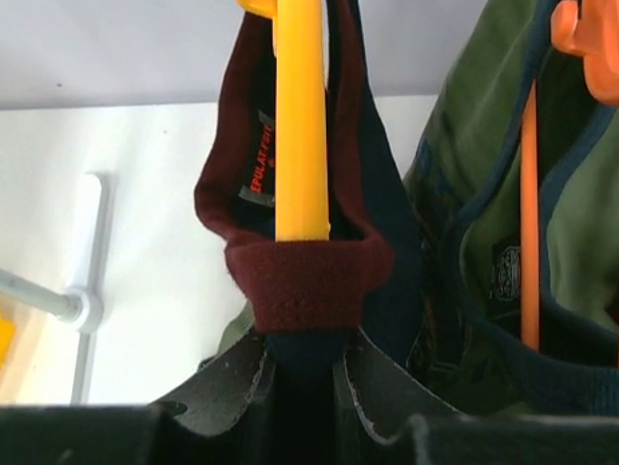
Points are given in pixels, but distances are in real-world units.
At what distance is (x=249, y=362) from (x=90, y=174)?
67.8 centimetres

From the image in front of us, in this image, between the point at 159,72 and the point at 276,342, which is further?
the point at 159,72

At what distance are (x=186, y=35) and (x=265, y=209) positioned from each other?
52.2cm

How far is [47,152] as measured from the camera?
76.1 cm

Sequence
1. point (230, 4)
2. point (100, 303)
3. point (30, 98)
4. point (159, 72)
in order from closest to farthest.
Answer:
point (230, 4)
point (100, 303)
point (159, 72)
point (30, 98)

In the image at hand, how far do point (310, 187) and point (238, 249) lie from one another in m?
0.019

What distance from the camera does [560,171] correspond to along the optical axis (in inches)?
8.16

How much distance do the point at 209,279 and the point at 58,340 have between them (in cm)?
20.2

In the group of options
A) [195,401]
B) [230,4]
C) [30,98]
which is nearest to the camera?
[195,401]

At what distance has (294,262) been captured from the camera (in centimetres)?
10.2

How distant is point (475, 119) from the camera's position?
254 millimetres

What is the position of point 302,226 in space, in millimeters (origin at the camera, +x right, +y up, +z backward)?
(-1, 1, -105)

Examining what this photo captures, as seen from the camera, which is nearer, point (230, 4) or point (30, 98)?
point (230, 4)

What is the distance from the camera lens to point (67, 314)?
2.022 ft

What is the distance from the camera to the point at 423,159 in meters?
0.350

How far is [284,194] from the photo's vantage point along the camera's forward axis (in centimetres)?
10.6

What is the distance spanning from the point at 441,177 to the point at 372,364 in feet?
0.799

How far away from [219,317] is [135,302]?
112mm

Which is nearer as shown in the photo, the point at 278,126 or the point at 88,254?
the point at 278,126

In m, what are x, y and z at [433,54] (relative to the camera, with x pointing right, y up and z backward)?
(0.152, 0.217, -0.634)

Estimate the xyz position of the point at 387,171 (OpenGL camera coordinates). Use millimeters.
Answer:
(25, 19, -165)

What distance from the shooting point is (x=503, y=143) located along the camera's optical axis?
0.229 metres

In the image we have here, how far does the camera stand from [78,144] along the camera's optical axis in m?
0.757
